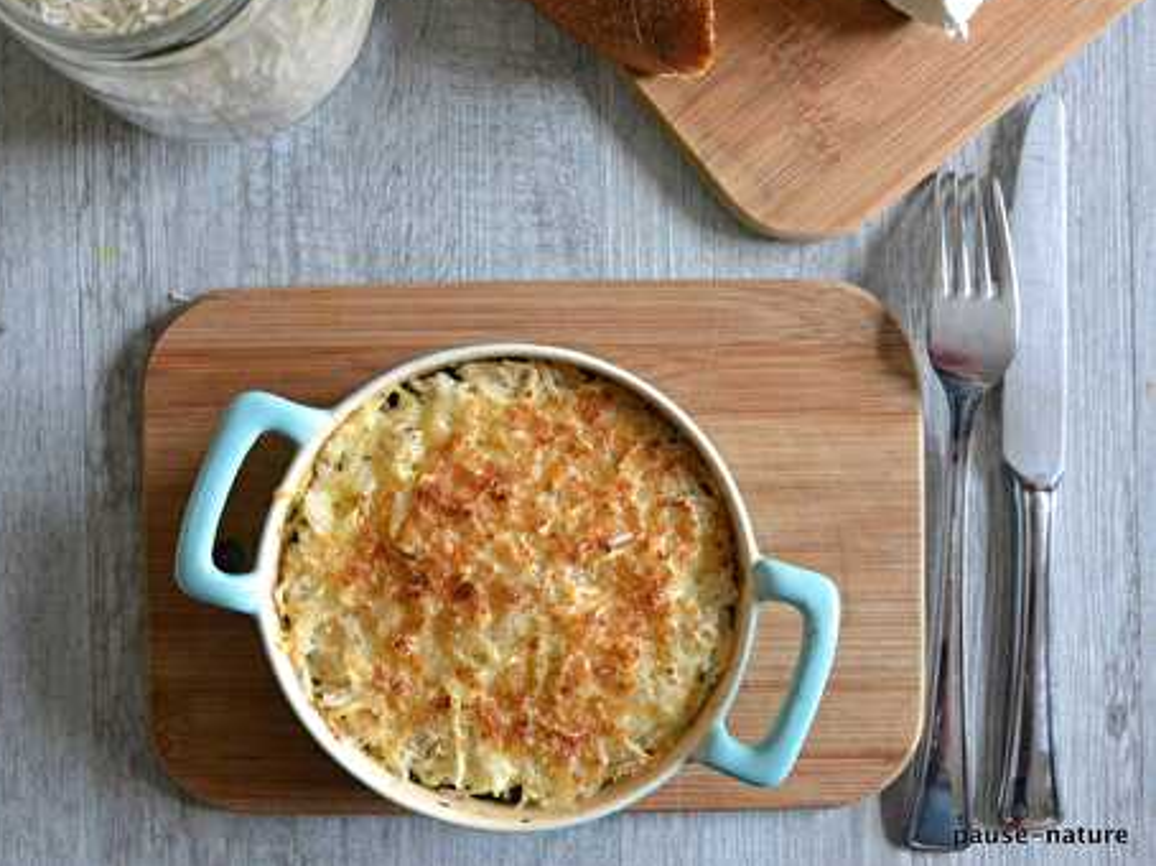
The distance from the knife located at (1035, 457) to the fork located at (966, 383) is 3.3 centimetres.
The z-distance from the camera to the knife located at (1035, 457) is 68.4 centimetres.
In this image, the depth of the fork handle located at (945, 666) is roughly 68.1 centimetres.
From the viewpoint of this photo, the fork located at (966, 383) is 67.6 centimetres away.
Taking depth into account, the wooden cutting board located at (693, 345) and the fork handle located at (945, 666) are 12.3 centimetres apart.
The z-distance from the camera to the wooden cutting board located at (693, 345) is 67.8 centimetres.
